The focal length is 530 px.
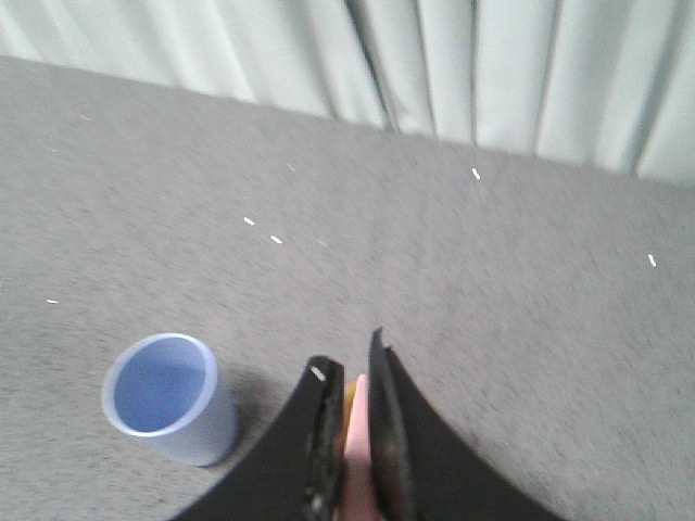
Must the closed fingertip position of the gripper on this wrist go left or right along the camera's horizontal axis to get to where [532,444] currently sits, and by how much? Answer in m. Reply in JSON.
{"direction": "right", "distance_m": 0.147}

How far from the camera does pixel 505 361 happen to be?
1.569 ft

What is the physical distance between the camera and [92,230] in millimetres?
639

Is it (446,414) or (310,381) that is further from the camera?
(446,414)

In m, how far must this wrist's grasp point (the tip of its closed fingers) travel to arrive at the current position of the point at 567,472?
0.369

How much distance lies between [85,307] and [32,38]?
0.536m

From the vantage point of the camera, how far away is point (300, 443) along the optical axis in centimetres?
7.9

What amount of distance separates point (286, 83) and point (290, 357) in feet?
1.241

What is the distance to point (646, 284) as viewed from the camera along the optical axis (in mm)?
513

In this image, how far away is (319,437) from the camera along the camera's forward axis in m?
0.081

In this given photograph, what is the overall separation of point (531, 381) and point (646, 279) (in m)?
0.162

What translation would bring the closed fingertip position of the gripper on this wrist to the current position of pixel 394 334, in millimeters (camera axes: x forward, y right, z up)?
(390, 45, -51)

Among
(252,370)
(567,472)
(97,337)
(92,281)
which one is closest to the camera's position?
(567,472)

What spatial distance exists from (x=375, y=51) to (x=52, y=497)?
0.532 metres

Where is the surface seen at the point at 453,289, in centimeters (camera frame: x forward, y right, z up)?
(53.2, 10.9, -4.1)

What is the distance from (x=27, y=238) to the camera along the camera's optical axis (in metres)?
0.642

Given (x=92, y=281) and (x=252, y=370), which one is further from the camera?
(x=92, y=281)

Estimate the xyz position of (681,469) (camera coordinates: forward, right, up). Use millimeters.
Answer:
(406, 255, -167)

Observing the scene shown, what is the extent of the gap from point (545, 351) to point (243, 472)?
0.457 metres

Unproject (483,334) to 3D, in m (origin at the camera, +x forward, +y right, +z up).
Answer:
(0.498, 0.130, -0.081)

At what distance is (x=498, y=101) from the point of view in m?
0.593

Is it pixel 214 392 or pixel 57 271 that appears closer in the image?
pixel 214 392

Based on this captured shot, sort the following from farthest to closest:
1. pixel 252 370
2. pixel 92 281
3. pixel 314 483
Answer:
pixel 92 281, pixel 252 370, pixel 314 483

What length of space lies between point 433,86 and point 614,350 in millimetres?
336

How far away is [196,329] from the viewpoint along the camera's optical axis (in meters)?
0.535

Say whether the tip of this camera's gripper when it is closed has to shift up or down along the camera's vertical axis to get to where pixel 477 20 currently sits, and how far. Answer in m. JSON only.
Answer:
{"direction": "up", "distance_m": 0.260}

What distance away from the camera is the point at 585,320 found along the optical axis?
495mm
